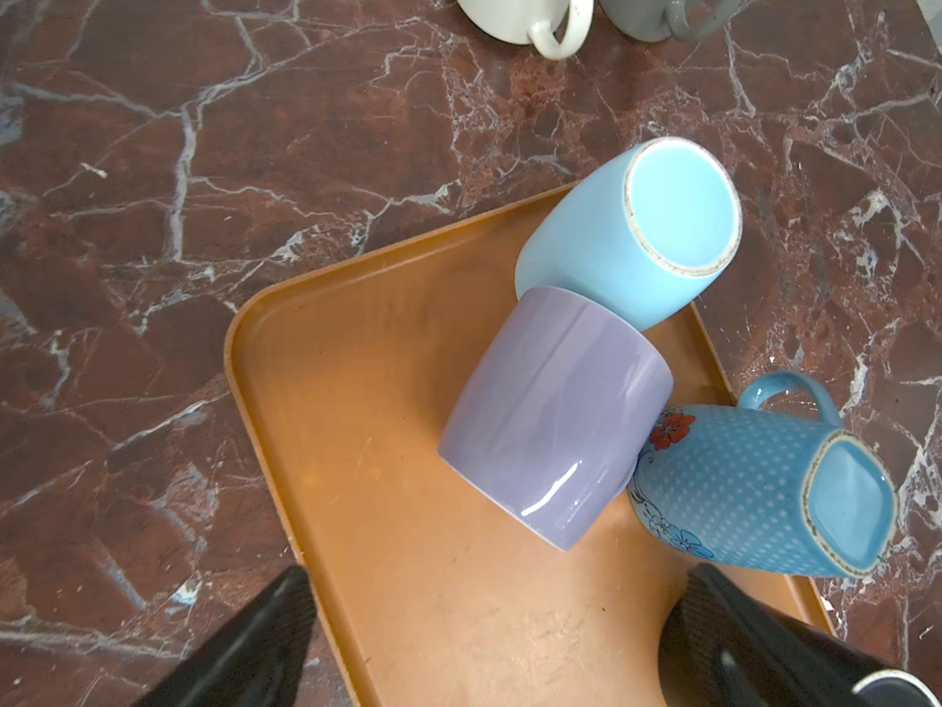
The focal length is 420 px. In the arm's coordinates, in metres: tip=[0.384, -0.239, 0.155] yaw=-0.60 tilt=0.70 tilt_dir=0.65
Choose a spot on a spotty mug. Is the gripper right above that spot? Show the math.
Spotty mug: pixel (743, 490)
Where the gripper would land: (428, 504)
Offset right in the image ≈ 0.129 m
Offset up in the image ≈ 0.011 m
Image right, in the arm's axes = (cos(yaw), sin(yaw)) = (cos(-0.60), sin(-0.60)) = (0.825, -0.565)
Image up, in the arm's axes = (-sin(yaw), cos(yaw)) = (0.565, 0.825)
Move = offset right · image right + offset up · image up = 0.129 · (0.825, -0.565) + 0.011 · (0.565, 0.825) = (0.113, -0.064) m
New position = tip + move = (0.384, -0.239) + (0.113, -0.064) = (0.497, -0.303) m
Distance to move = √(0.113² + (-0.064)²) = 0.130 m
Lined up (within 0.02 m)? 0.130 ≥ 0.02, so no
